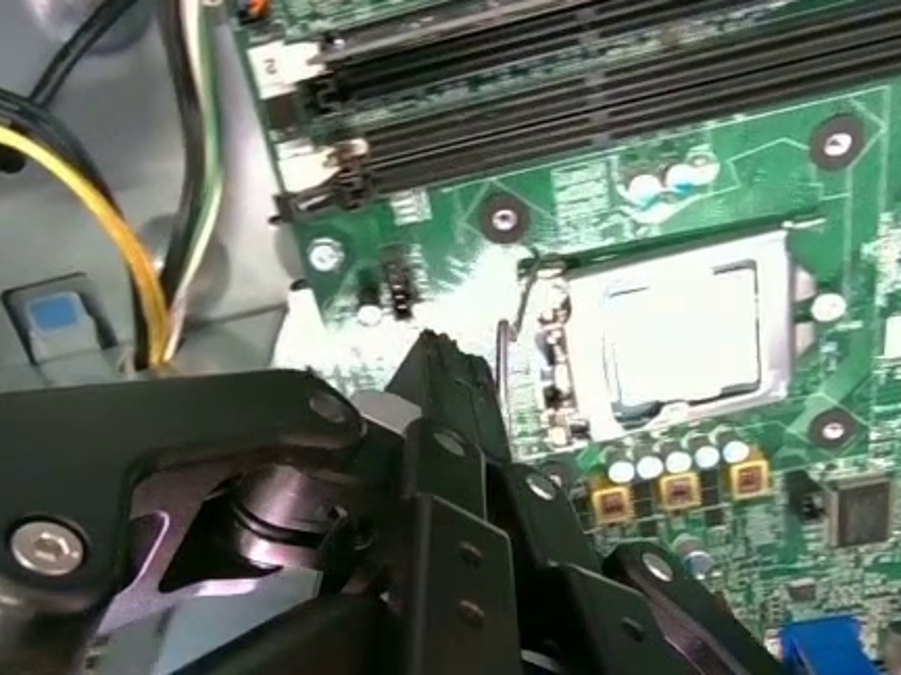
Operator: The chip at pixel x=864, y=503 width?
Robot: 1.7 centimeters
